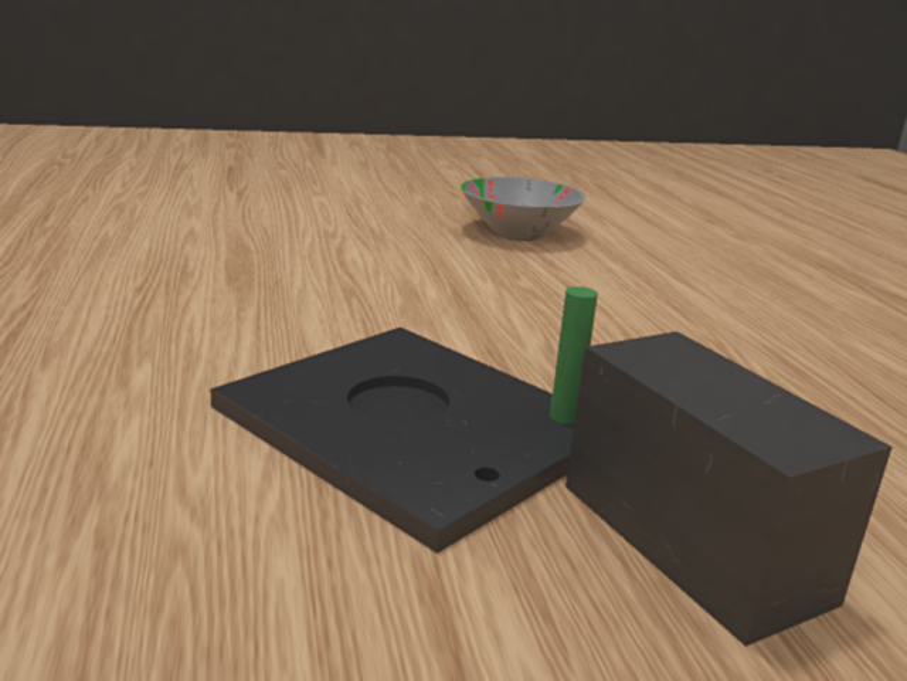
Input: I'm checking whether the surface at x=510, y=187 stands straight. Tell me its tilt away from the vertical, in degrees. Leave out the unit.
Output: 36
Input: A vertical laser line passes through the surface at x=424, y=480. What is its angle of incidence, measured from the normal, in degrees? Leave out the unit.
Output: 0
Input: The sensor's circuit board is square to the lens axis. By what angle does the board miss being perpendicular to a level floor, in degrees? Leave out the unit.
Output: 23
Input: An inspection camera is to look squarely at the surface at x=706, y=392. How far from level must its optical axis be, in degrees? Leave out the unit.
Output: 90
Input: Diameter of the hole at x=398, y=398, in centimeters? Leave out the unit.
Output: 4.2
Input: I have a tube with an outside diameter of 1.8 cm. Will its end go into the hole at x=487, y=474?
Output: no
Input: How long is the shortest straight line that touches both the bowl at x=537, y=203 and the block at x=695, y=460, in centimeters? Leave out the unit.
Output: 26.7
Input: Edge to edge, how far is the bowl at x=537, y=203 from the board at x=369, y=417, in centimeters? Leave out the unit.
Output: 17.7
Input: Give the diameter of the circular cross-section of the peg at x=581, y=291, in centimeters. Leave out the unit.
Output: 1.2
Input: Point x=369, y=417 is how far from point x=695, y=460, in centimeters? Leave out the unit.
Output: 13.8
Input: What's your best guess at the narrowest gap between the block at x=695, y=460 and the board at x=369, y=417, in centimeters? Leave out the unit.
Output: 0.4
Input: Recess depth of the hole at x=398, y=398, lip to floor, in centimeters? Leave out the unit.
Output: 0.5
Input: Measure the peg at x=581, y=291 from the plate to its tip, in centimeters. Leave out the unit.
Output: 5.3
